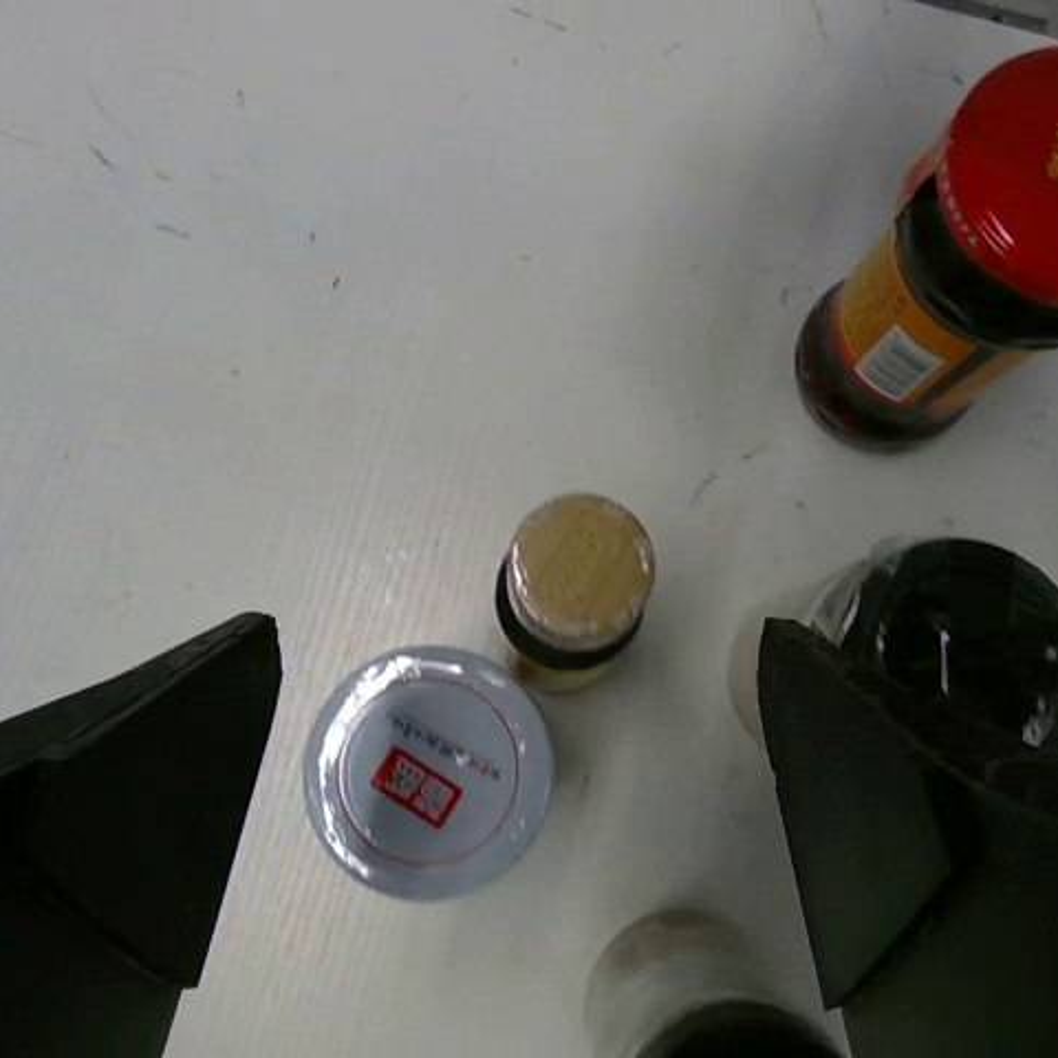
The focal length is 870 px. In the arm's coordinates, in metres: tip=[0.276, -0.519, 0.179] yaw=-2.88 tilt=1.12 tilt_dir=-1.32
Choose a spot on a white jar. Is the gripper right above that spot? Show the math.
White jar: pixel (433, 770)
Spot straight below the gripper: (519, 668)
Gap right in the image ≈ -0.021 m
Gap up in the image ≈ -0.024 m
Image right, in the arm's axes = (cos(yaw), sin(yaw)) = (cos(-2.88), sin(-2.88)) = (-0.966, -0.259)
Image up, in the arm's axes = (-sin(yaw), cos(yaw)) = (0.259, -0.966)
Move = gap right × image right + gap up × image up = -0.021 × (-0.966, -0.259) + (-0.024) × (0.259, -0.966) = (0.014, 0.029) m
Target = tip + move = (0.276, -0.519) + (0.014, 0.029) = (0.290, -0.490) m
Length of the move = √(0.014² + 0.029²) = 0.032 m
Lined up (within 0.02 m)? 0.032 ≥ 0.02, so no
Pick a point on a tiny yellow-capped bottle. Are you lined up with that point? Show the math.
Tiny yellow-capped bottle: pixel (576, 587)
Spot straight below the gripper: (519, 668)
Gap right in the image ≈ 0.011 m
Gap up in the image ≈ 0.010 m
Image right, in the arm's axes = (cos(yaw), sin(yaw)) = (cos(-2.88), sin(-2.88)) = (-0.966, -0.259)
Image up, in the arm's axes = (-sin(yaw), cos(yaw)) = (0.259, -0.966)
Move = gap right × image right + gap up × image up = 0.011 × (-0.966, -0.259) + 0.010 × (0.259, -0.966) = (-0.008, -0.013) m
Target = tip + move = (0.276, -0.519) + (-0.008, -0.013) = (0.268, -0.532) m
Length of the move = √((-0.008)² + (-0.013)²) = 0.015 m
Lined up (within 0.02 m)? 0.015 < 0.02, so yes
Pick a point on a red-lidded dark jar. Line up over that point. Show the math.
Red-lidded dark jar: pixel (1048, 210)
Spot straight below the gripper: (519, 668)
Gap right in the image ≈ 0.122 m
Gap up in the image ≈ 0.102 m
Image right, in the arm's axes = (cos(yaw), sin(yaw)) = (cos(-2.88), sin(-2.88)) = (-0.966, -0.259)
Image up, in the arm's axes = (-sin(yaw), cos(yaw)) = (0.259, -0.966)
Move = gap right × image right + gap up × image up = 0.122 × (-0.966, -0.259) + 0.102 × (0.259, -0.966) = (-0.091, -0.130) m
Target = tip + move = (0.276, -0.519) + (-0.091, -0.130) = (0.185, -0.649) m
Length of the move = √((-0.091)² + (-0.130)²) = 0.159 m
Already lined up (within 0.02 m)? 0.159 ≥ 0.02, so no
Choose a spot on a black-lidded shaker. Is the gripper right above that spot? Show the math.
Black-lidded shaker: pixel (979, 640)
Spot straight below the gripper: (519, 668)
Gap right in the image ≈ 0.107 m
Gap up in the image ≈ 0.005 m
Image right, in the arm's axes = (cos(yaw), sin(yaw)) = (cos(-2.88), sin(-2.88)) = (-0.966, -0.259)
Image up, in the arm's axes = (-sin(yaw), cos(yaw)) = (0.259, -0.966)
Move = gap right × image right + gap up × image up = 0.107 × (-0.966, -0.259) + 0.005 × (0.259, -0.966) = (-0.102, -0.033) m
Target = tip + move = (0.276, -0.519) + (-0.102, -0.033) = (0.174, -0.552) m
Length of the move = √((-0.102)² + (-0.033)²) = 0.107 m
Lined up (within 0.02 m)? 0.107 ≥ 0.02, so no
